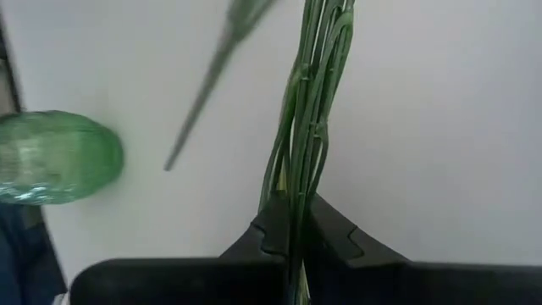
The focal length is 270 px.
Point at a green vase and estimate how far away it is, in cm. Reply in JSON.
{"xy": [61, 152], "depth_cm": 19.5}
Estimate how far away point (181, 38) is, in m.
0.231
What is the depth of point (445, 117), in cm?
17.2
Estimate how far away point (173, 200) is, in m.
0.239
